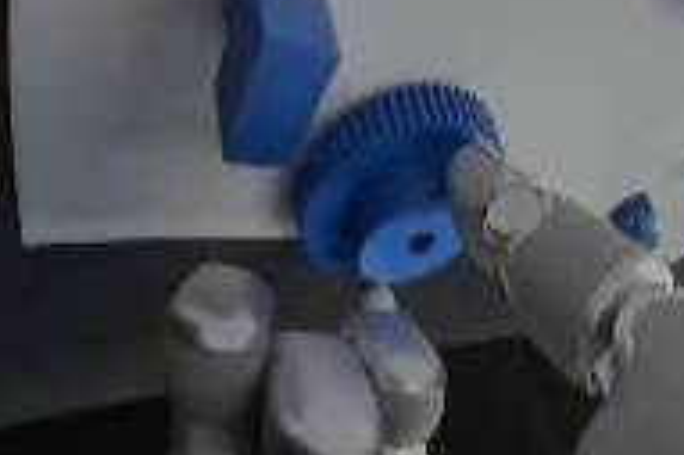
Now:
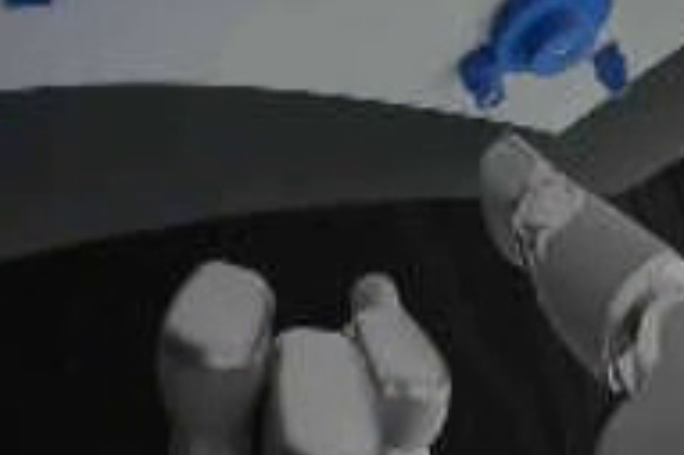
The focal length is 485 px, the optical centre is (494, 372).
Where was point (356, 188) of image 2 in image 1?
[482, 326]
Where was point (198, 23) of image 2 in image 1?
hidden
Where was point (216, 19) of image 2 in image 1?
hidden
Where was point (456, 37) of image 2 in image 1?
[613, 186]
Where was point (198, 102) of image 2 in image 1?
hidden
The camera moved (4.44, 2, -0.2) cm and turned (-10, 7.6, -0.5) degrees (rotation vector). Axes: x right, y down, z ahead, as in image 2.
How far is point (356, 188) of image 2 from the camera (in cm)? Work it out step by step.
In image 1: (482, 326)
Lens distortion: too large to triangulate
Depth ≈ 31.6 cm
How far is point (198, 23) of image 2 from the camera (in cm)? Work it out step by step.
In image 1: hidden, so can't triangulate
Depth ≈ 12.1 cm
